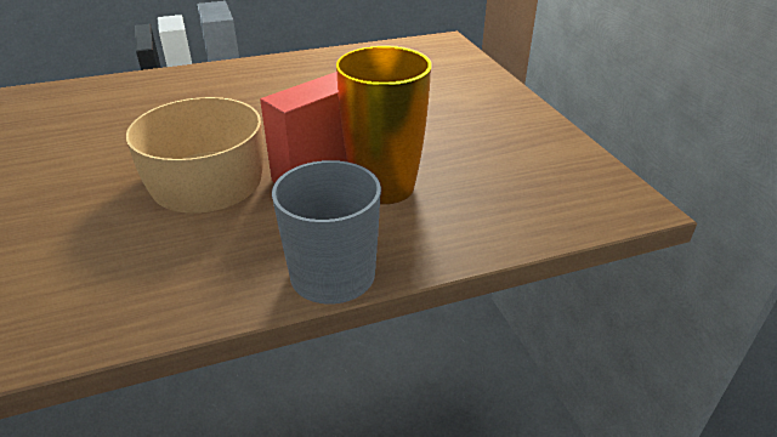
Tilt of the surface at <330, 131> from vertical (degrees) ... 0
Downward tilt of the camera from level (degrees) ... 37
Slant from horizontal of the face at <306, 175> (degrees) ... 88
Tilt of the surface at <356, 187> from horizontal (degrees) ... 87
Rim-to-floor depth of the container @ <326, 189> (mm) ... 97
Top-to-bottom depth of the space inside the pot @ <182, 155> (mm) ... 71
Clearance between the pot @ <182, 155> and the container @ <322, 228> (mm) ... 111
